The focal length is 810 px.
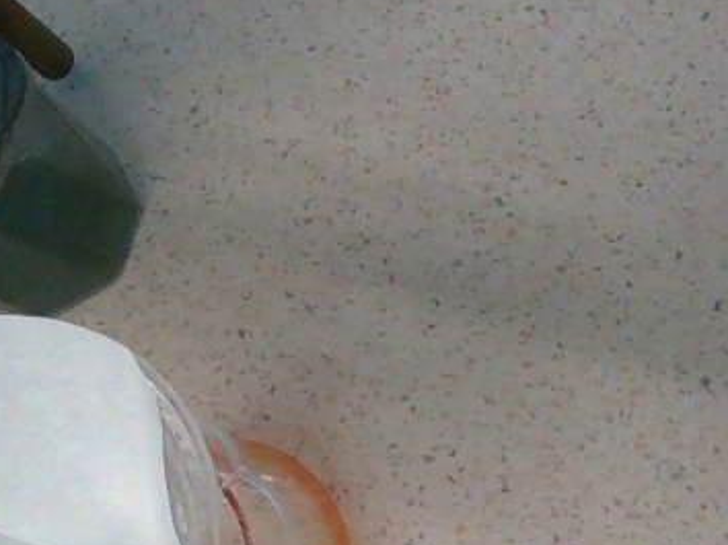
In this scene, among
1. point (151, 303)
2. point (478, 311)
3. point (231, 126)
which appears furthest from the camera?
point (231, 126)

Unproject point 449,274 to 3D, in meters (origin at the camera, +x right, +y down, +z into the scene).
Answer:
(0.036, 0.001, 0.341)

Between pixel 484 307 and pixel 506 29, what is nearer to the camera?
pixel 484 307

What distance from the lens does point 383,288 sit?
344mm

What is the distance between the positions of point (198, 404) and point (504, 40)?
0.701ft

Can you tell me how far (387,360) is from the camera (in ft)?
1.087

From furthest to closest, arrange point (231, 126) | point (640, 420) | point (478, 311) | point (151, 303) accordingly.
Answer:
1. point (231, 126)
2. point (151, 303)
3. point (478, 311)
4. point (640, 420)

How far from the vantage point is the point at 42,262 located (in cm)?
32.9

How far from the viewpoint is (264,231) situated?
36.4 cm

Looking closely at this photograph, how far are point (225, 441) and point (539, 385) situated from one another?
0.130 metres

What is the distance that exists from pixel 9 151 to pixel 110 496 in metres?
0.159

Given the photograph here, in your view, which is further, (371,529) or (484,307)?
(484,307)

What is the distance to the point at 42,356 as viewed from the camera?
0.170 metres

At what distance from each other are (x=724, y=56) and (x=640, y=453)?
0.178 meters

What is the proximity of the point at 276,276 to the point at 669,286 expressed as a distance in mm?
164

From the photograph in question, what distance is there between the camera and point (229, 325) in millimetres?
350

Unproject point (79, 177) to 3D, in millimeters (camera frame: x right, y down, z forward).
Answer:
(-116, -38, 333)

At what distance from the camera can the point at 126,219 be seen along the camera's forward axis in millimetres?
368

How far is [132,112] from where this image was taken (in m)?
0.402

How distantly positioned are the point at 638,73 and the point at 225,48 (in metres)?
0.195

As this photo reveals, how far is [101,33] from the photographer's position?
0.424 meters

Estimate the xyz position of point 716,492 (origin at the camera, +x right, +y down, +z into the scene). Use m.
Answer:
(0.131, 0.081, 0.289)

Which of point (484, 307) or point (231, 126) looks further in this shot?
point (231, 126)
